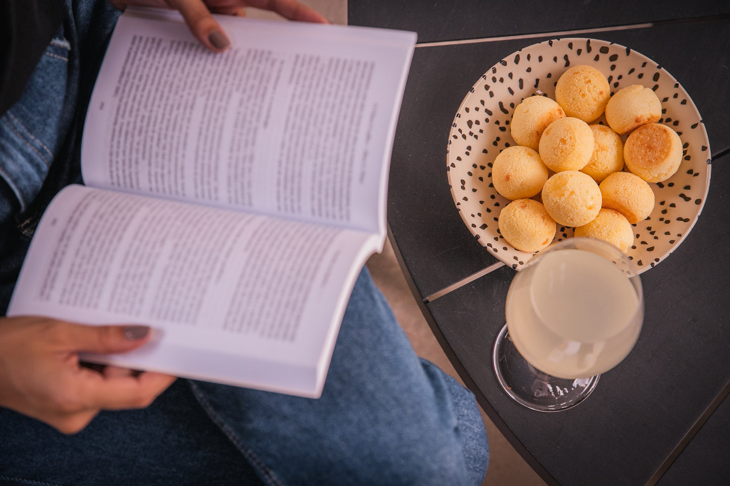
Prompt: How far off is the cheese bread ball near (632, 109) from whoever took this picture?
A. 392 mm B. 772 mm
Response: A

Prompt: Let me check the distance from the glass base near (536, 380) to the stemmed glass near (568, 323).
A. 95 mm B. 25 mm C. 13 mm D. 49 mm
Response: A

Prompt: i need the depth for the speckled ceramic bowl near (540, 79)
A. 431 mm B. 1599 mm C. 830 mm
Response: A

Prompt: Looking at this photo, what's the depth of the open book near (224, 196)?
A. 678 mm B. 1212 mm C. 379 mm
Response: C

